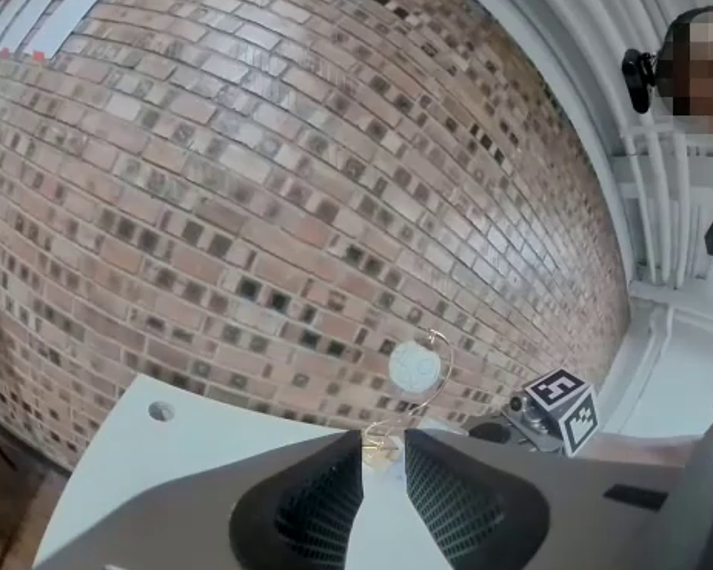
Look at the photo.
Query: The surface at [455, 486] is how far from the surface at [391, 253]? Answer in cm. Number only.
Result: 58.7
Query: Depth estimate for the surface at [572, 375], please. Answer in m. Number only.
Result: 0.189
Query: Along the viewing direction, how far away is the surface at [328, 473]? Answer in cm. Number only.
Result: 7.1
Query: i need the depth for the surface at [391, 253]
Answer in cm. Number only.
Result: 62.0
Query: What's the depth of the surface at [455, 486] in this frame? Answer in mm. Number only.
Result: 58
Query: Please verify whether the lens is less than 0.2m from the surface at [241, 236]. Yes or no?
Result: No
